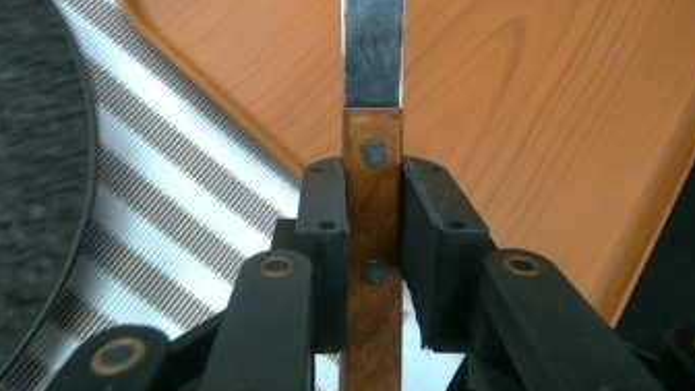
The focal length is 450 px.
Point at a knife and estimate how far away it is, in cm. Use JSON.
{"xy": [373, 309], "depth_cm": 9.5}
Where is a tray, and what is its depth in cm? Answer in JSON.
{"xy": [586, 15], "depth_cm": 25.9}
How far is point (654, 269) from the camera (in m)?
0.229
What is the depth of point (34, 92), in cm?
15.8
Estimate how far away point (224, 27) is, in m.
0.196
